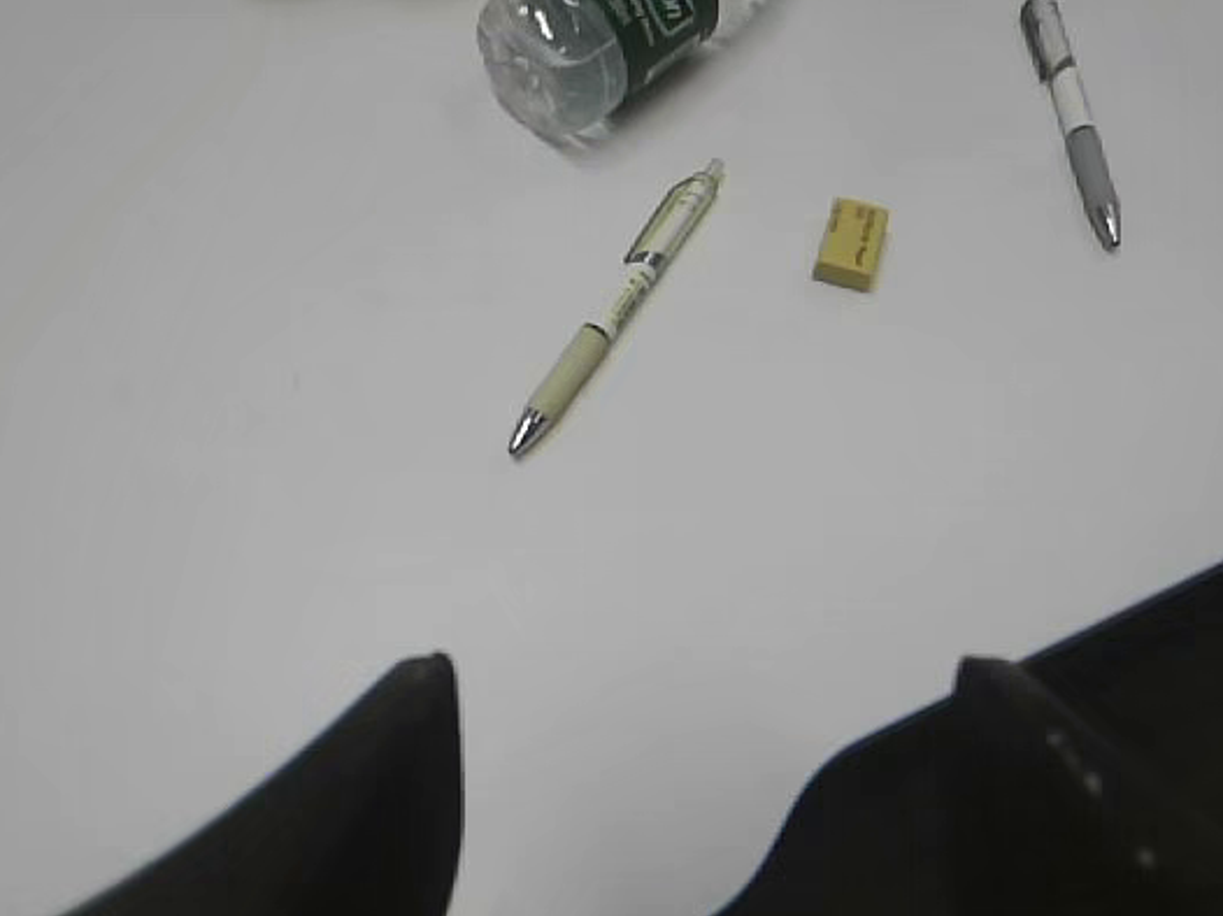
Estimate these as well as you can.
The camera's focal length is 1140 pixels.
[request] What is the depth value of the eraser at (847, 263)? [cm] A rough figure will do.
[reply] around 41 centimeters
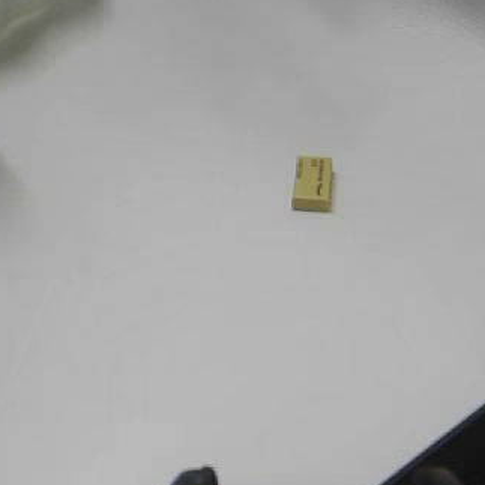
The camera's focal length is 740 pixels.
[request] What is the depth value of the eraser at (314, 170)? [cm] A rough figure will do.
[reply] around 42 centimeters
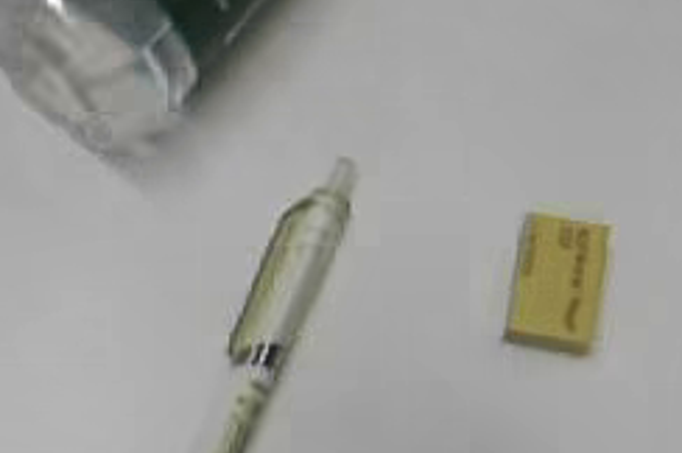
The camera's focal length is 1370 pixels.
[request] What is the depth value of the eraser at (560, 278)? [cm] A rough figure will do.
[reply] around 34 centimeters
